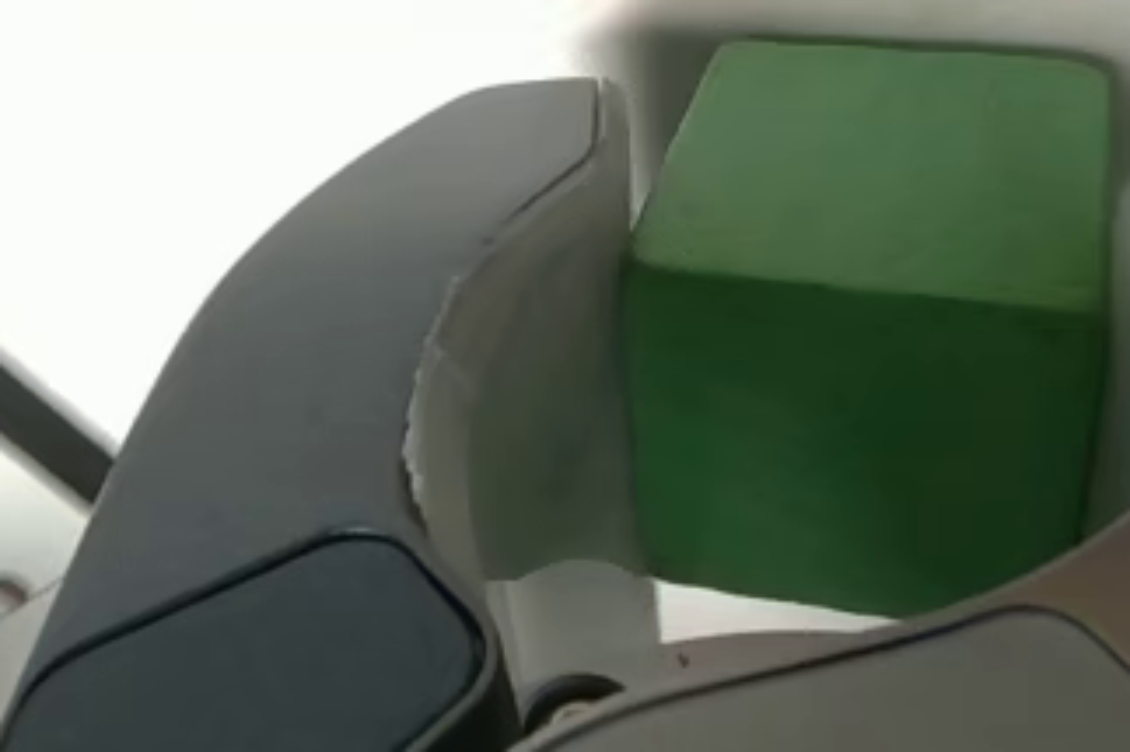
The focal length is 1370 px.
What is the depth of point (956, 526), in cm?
11.7
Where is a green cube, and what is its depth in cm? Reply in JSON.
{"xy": [865, 309], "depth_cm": 10.9}
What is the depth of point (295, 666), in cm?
6.8
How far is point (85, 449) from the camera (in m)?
0.227
